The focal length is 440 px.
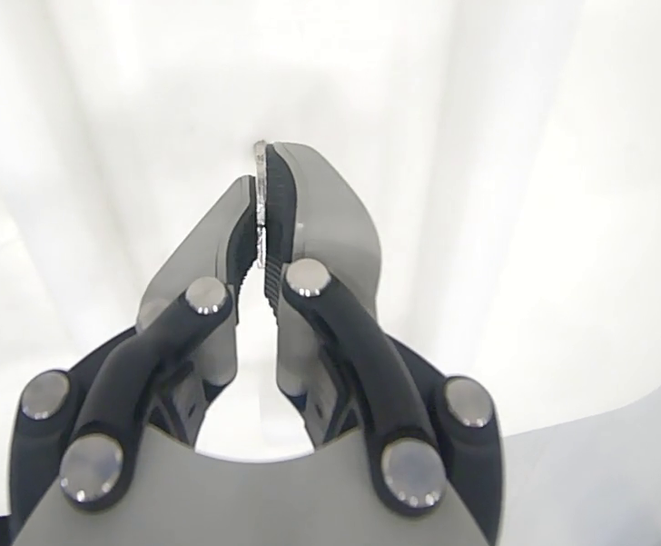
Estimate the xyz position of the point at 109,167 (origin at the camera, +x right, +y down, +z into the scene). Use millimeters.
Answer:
(-84, -39, 155)

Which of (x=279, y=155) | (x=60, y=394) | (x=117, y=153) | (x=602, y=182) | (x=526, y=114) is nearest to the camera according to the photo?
(x=60, y=394)

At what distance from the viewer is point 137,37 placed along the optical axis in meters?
0.12

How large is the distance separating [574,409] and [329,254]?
0.34m

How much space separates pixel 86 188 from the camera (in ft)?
0.52

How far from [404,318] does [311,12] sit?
168 mm

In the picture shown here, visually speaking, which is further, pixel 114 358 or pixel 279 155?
pixel 279 155

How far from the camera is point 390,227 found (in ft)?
0.68

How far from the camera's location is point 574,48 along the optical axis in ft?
0.55

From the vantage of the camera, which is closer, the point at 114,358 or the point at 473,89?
the point at 114,358

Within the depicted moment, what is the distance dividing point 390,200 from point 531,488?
2.59 metres

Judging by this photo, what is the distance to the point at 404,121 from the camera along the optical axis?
170 millimetres

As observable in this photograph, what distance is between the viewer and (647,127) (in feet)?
0.67

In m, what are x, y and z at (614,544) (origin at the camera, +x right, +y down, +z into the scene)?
(1.811, 1.723, 3.409)

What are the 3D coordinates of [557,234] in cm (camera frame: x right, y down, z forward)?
(11.2, -2.0, 23.8)

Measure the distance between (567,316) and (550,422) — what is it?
129mm

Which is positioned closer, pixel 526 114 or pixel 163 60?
pixel 163 60

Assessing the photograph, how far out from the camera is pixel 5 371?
22.0cm

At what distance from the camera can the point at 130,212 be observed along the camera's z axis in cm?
17.1

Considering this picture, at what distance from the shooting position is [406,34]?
146mm

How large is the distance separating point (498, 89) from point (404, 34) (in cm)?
4.6

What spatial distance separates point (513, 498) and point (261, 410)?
2534mm

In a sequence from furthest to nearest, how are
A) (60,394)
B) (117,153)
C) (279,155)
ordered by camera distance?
1. (117,153)
2. (279,155)
3. (60,394)
